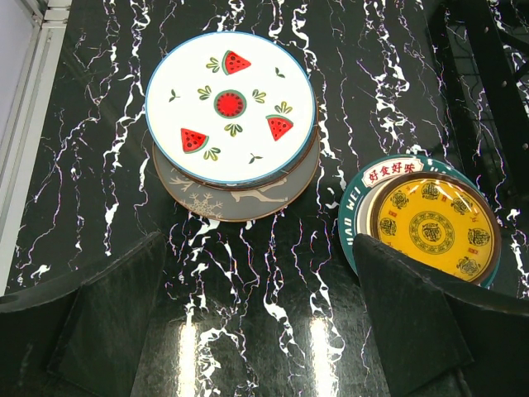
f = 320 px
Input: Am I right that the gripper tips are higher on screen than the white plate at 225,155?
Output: No.
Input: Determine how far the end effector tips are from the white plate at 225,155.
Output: Distance is 25 centimeters.
